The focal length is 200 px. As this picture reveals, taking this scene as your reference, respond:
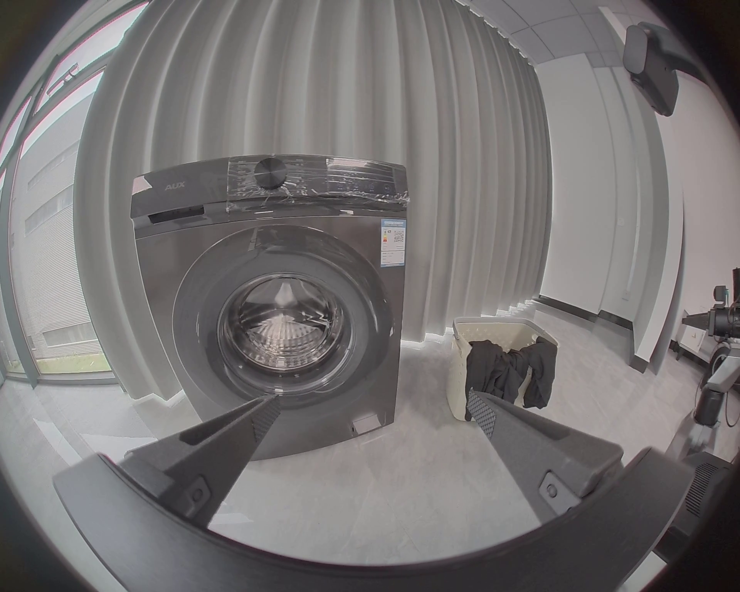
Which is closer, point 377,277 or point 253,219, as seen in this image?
point 253,219

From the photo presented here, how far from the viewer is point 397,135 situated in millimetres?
756

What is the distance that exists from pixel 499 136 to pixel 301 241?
169.5 cm

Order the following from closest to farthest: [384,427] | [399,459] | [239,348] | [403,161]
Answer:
[239,348] < [399,459] < [384,427] < [403,161]

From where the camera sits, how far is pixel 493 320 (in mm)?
771

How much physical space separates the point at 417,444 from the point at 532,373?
0.47 meters

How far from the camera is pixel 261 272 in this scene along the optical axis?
341 mm

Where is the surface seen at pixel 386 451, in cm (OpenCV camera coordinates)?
(6.0, 53.3, 57.6)

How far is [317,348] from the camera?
0.53 meters

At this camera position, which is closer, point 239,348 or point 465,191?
point 239,348

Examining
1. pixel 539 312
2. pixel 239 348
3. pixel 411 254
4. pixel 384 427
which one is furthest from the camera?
pixel 539 312

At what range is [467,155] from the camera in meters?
0.98

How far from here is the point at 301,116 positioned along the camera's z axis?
610mm

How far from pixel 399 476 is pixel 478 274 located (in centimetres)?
130.2

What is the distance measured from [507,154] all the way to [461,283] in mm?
1077

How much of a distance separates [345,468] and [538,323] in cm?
182.4

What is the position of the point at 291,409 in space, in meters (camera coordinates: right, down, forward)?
(-0.212, 0.310, 0.479)

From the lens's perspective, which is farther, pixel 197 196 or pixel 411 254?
pixel 411 254

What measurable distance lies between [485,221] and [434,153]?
2.024 feet

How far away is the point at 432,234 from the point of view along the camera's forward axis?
1.00m

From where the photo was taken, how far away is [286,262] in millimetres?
350

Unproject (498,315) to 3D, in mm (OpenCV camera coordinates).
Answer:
(1165, 177, 1610)

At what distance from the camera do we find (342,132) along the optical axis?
698 millimetres
